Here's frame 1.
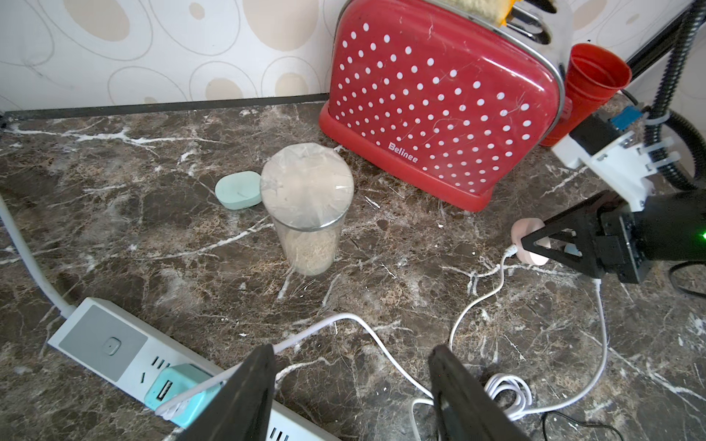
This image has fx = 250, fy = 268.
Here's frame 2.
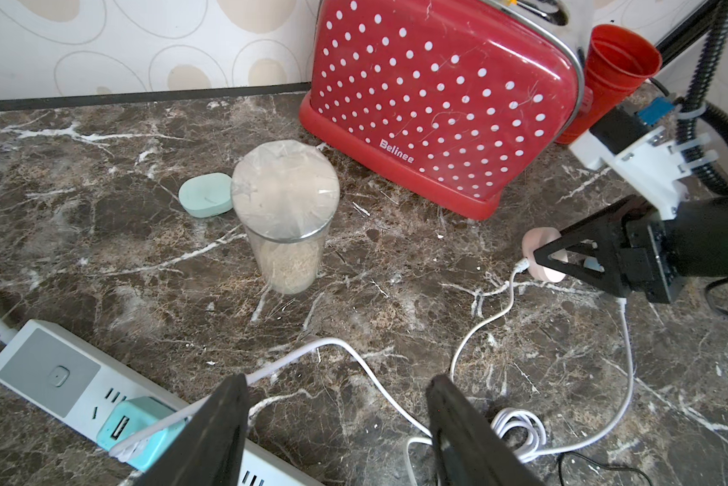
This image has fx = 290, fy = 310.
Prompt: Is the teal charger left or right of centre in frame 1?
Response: left

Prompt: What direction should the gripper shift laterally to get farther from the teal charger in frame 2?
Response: right

